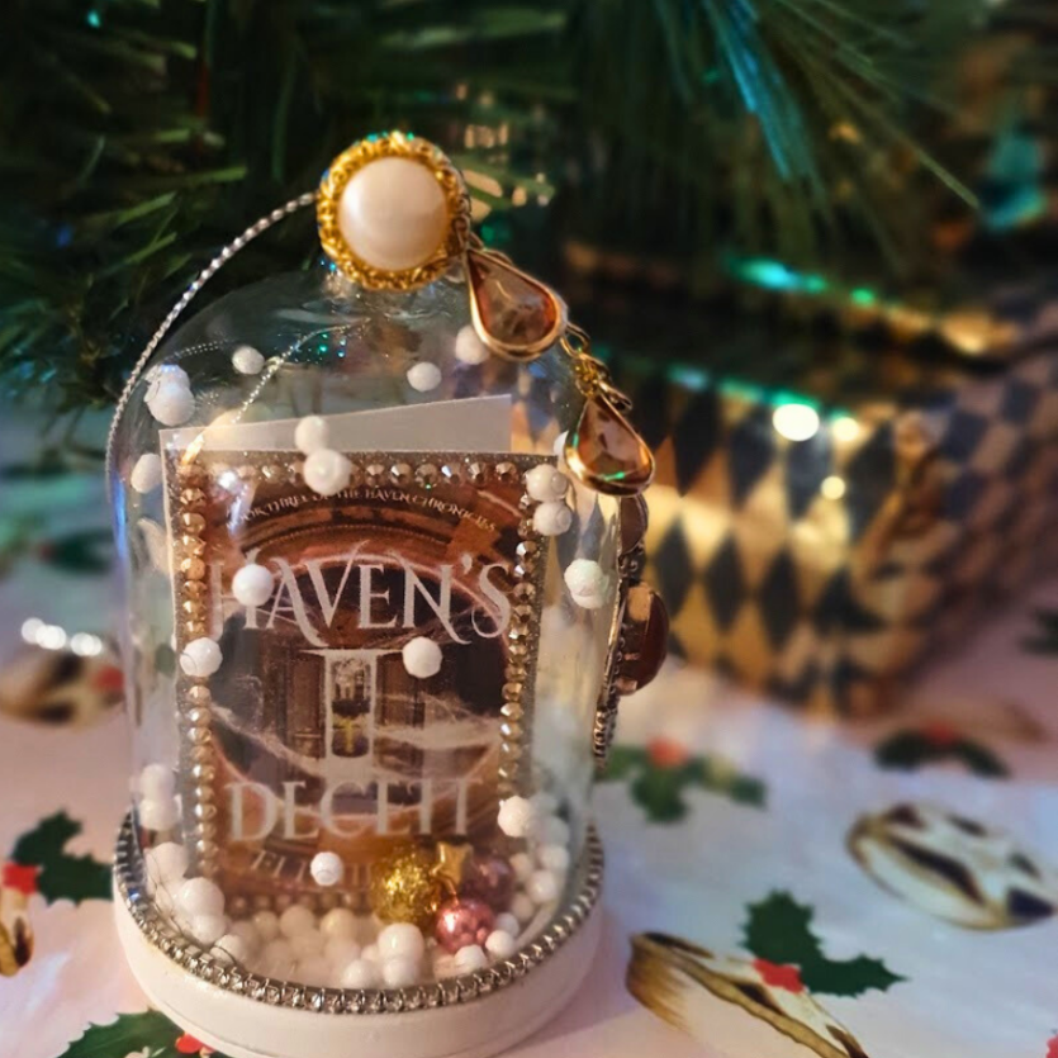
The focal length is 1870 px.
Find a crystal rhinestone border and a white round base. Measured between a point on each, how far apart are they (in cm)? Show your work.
Crystal rhinestone border: pixel (336, 995), depth ≈ 22.5 cm
White round base: pixel (360, 1030), depth ≈ 22.4 cm
Offset across the image ≈ 0.5 cm
Depth offset = 22.5 - 22.4 = 0.1 cm
Straight-line distance = sqrt(offset across the image^2 + depth offset^2) = sqrt(0.5^2 + 0.1^2) = 0.5 cm
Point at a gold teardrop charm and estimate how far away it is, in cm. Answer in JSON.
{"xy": [512, 307], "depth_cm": 21.4}
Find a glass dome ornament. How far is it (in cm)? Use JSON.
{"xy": [374, 640], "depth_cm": 22.6}
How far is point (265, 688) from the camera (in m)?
0.229
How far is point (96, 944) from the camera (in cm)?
24.8
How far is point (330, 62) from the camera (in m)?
0.255
